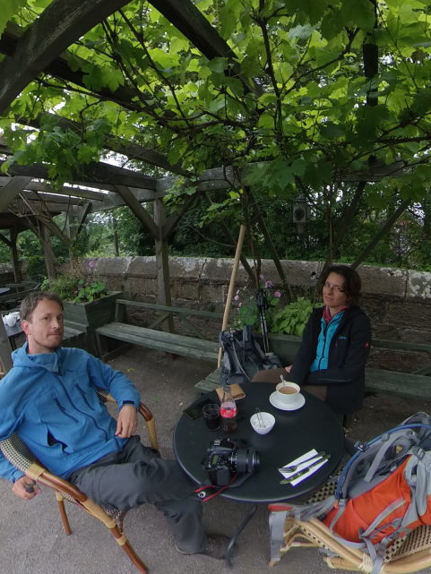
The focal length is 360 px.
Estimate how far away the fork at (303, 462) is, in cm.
170.8
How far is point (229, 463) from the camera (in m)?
1.657
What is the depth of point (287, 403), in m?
2.141
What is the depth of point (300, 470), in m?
1.673
